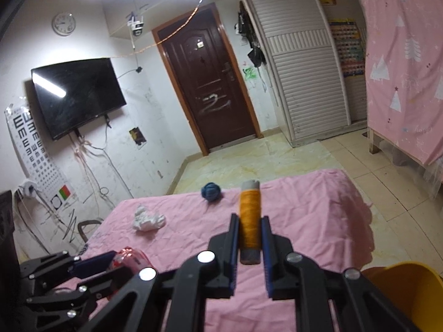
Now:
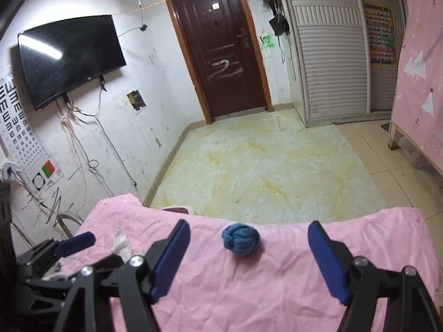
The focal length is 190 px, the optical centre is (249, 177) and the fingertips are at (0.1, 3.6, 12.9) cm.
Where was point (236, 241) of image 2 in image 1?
[206, 190]
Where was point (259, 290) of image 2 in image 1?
[219, 214]
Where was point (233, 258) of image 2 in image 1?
[207, 203]
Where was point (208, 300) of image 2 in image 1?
[192, 225]
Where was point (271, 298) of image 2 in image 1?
[224, 216]
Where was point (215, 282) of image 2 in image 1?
[196, 216]
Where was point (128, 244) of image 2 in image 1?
[146, 210]
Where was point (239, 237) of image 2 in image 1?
[208, 188]
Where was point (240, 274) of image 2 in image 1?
[210, 209]
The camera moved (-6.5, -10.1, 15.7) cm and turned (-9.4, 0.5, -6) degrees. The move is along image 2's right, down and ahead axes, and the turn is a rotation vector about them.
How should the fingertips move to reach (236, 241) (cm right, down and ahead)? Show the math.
Match in image 1: (206, 190)
Lens distortion: small
Without the rotation = (206, 190) rotated by (9.4, -0.5, 6) degrees = (205, 154)
Disparity in y = 154 − 241 = -87 px
Pixels from centre = 154 − 177 = -23 px
Depth = (focal length × move down − pixels from centre × move ahead) / disparity = (190 × (-10.1) − (-23) × 15.7) / (-87) = (-1919 − (-361.1)) / (-87) = -1557.9 / (-87) = 17.9 cm
Right of the camera ≈ -1.3 cm
Down from the camera ≈ 6.3 cm
From the fingertips = (right, down, depth) − fingertips = (-1.3, 6.3, 17.9) − (0.1, 3.6, 12.9) = (-1.4, 2.7, 5.0) cm
Between the fingers? no
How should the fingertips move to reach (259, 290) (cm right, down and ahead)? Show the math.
Match in image 1: (219, 214)
Lens distortion: too large to triangulate
Depth ≈ 15.3 cm
Right of the camera ≈ 1.0 cm
Down from the camera ≈ 10.5 cm
From the fingertips = (right, down, depth) − fingertips = (1.0, 10.5, 15.3) − (0.1, 3.6, 12.9) = (0.9, 6.9, 2.4) cm
Between the fingers? no
